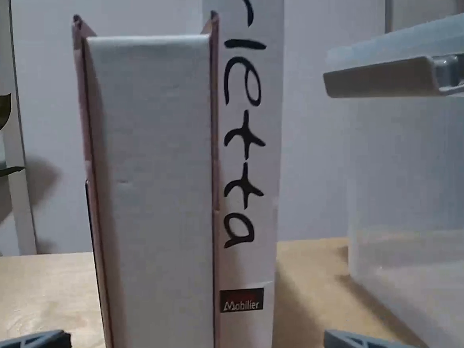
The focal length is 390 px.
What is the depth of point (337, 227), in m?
1.456
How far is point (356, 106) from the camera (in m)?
0.327
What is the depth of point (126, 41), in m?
0.109
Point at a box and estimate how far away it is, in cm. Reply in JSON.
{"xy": [147, 91], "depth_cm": 11.4}
